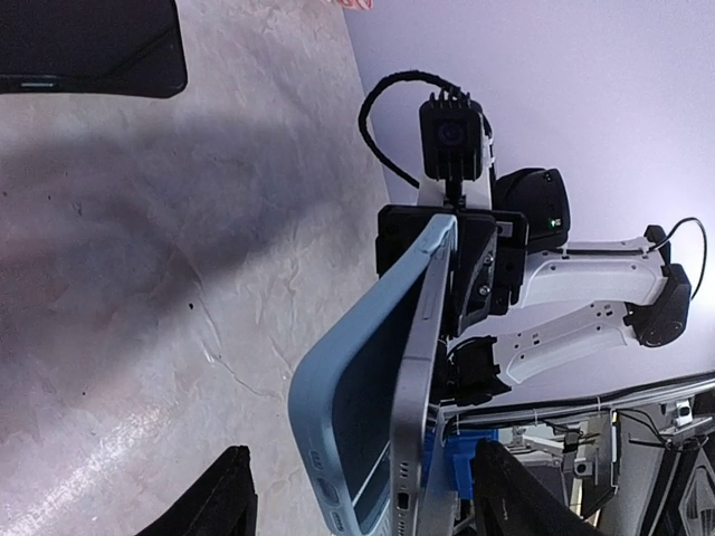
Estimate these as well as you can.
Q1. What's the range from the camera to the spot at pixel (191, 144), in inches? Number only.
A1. 8.4

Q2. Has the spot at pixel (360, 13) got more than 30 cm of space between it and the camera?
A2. Yes

